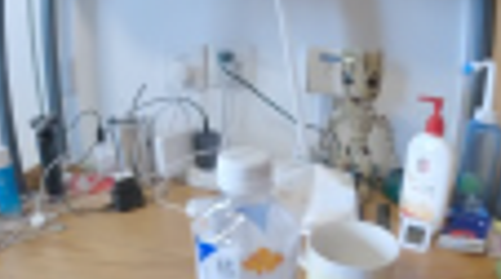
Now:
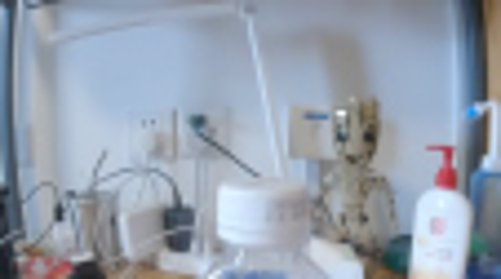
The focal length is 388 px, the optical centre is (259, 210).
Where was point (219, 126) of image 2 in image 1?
[245, 61]
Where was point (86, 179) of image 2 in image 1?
[126, 107]
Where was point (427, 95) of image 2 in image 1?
[436, 45]
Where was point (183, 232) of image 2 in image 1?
[210, 154]
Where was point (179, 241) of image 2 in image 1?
[207, 161]
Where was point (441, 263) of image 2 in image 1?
[424, 197]
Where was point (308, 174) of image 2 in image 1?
[321, 107]
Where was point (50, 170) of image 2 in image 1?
[93, 99]
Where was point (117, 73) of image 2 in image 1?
[153, 14]
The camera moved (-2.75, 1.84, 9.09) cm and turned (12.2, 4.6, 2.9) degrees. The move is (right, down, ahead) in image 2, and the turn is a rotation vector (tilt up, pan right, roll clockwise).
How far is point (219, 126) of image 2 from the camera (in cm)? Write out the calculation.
Same point in image 1: (245, 61)
Lens distortion: too large to triangulate
Depth ≈ 62.2 cm
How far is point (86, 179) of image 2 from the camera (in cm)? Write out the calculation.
Same point in image 1: (126, 107)
Lens distortion: too large to triangulate
Depth ≈ 64.7 cm
